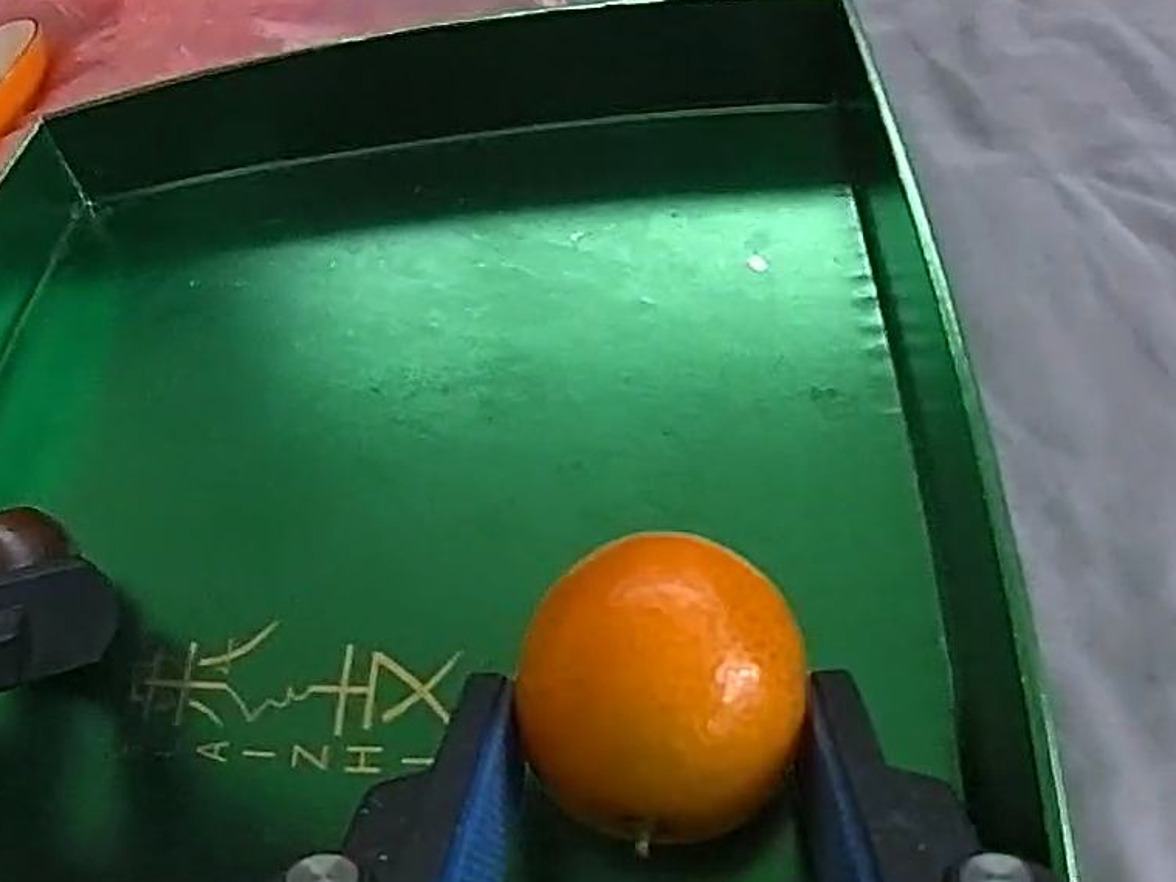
If the green tray @ x=344, y=338 is the target, which direction of camera turn would worsen the aim, left or right?
Answer: Right
Would rotating the camera to the right push the green tray @ x=344, y=338 further from the centre of view?
Answer: Yes
